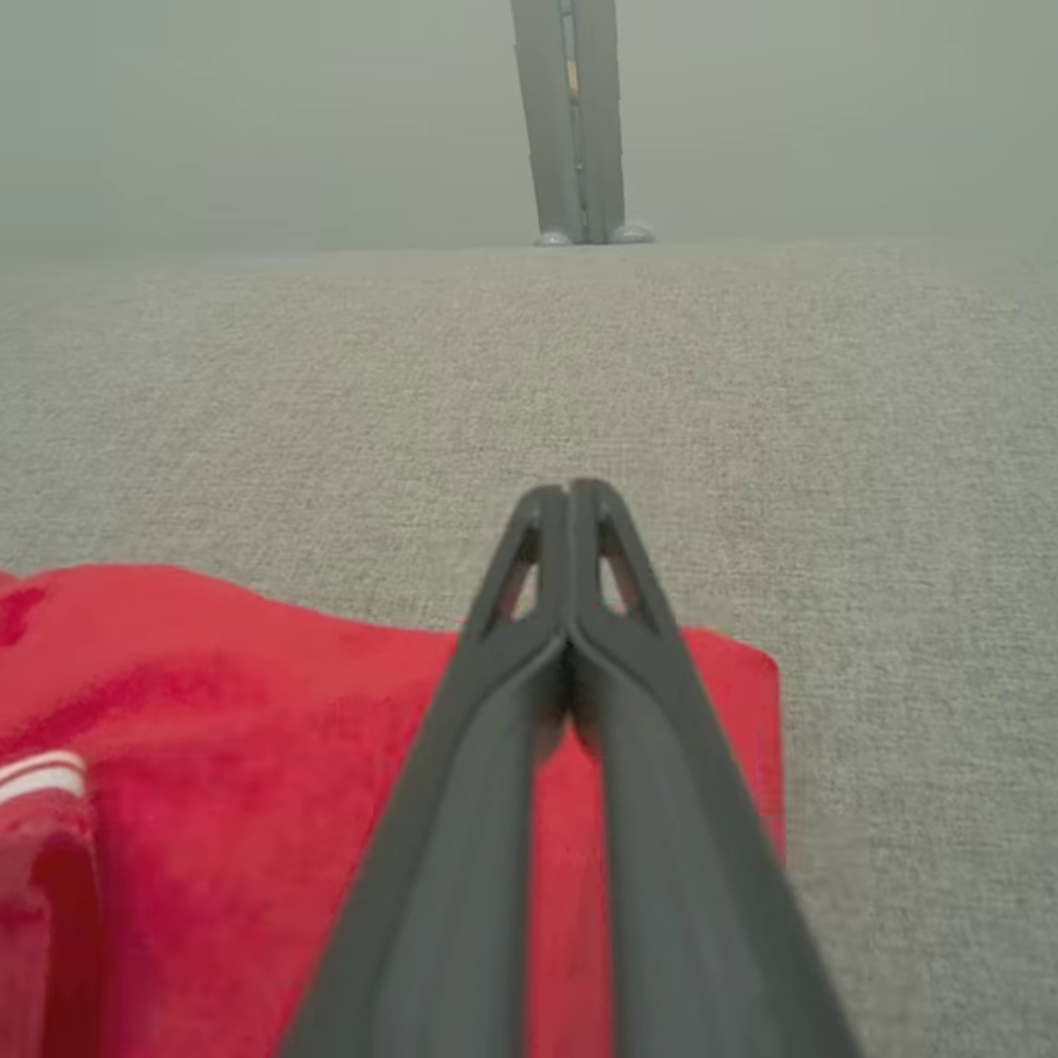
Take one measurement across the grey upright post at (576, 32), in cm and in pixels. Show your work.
Physical span: about 7.7 cm
Edges: (515, 39), (618, 28)
Apparent span = sqrt((618 - 515)^2 + (39 - 28)^2) = 104 px
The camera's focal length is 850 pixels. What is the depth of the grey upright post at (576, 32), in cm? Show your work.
Depth = focal length * physical span / apparent span = 850 * 7.7 / 104 = 62.9 cm
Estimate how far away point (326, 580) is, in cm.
23.0
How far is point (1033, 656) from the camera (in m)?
0.191
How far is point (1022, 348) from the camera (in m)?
0.291
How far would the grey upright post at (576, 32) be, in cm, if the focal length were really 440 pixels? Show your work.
Depth = focal length * physical span / apparent span = 440 * 7.7 / 104 = 32.6 cm
